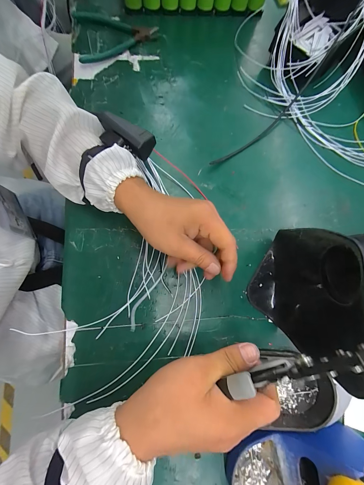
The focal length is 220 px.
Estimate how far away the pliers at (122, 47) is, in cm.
39.0
